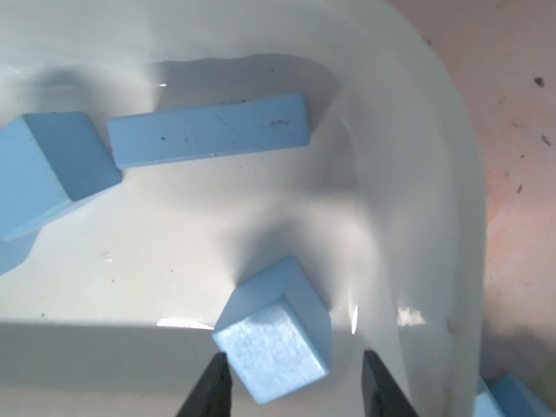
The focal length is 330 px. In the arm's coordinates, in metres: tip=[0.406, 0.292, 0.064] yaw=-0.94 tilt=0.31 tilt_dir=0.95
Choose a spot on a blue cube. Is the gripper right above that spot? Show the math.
Blue cube: pixel (273, 340)
Spot straight below the gripper: (294, 333)
Offset right in the picture ≈ -0.007 m
Offset up in the picture ≈ -0.003 m
Picture right, in the arm's axes = (cos(yaw), sin(yaw)) = (cos(-0.94), sin(-0.94)) = (0.590, -0.808)
Picture up, in the arm's axes = (-sin(yaw), cos(yaw)) = (0.808, 0.590)
Move = offset right × picture right + offset up × picture up = -0.007 × (0.590, -0.808) + (-0.003) × (0.808, 0.590) = (-0.007, 0.004) m
Goal = tip + move = (0.406, 0.292) + (-0.007, 0.004) = (0.399, 0.296) m
Distance to move = √((-0.007)² + 0.004²) = 0.008 m
Lined up (within 0.02 m)? 0.008 < 0.02, so yes
